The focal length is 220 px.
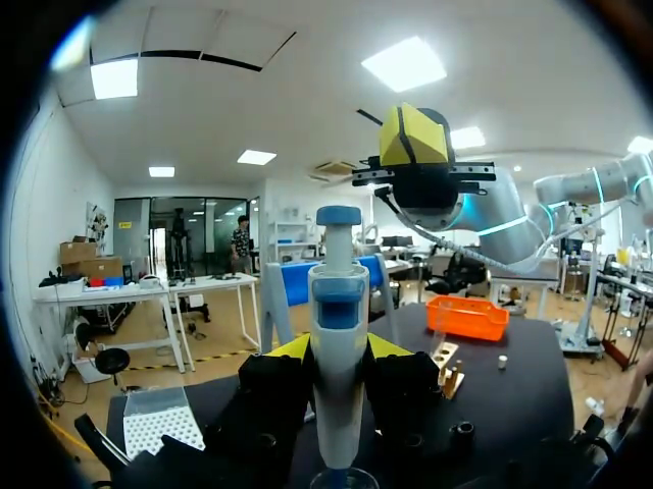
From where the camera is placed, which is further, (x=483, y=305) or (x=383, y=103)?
(x=383, y=103)

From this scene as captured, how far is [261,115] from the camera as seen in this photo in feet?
7.22

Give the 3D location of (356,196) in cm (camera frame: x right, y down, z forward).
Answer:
(59.1, -174.3, 626.1)

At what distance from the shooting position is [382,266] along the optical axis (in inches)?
20.34

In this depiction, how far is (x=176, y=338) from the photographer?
1304mm

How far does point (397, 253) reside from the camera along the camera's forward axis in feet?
18.29

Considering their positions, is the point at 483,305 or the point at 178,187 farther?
the point at 178,187

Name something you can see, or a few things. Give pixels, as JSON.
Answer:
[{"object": "pipette", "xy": [340, 337]}, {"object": "tip box", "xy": [164, 428]}]

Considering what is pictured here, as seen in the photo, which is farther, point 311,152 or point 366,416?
point 311,152

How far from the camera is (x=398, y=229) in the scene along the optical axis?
6.11 m

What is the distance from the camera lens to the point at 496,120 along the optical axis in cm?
183.1

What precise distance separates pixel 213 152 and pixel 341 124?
2281 millimetres

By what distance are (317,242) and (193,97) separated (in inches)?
172.02

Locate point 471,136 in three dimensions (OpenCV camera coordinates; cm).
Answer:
(195.9, -172.6, 234.2)

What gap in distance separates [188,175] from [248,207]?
217.8 centimetres

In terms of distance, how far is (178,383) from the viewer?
3.696ft

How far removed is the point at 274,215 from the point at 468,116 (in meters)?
4.49

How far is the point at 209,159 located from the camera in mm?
3330
